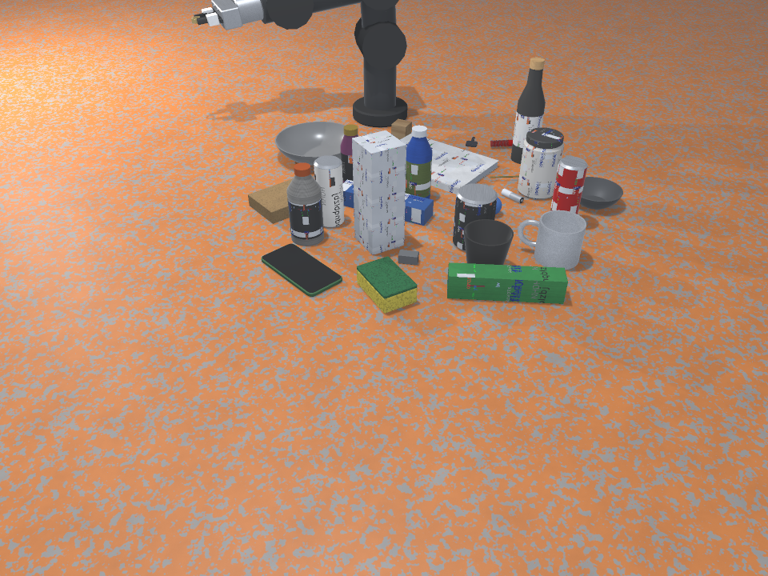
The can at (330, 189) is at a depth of 1.25 meters.
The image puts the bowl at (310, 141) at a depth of 1.60 meters.
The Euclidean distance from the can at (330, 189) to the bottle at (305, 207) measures 0.08 meters.
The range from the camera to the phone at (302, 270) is 1.18 meters.
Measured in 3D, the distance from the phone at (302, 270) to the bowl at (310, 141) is 0.53 meters.
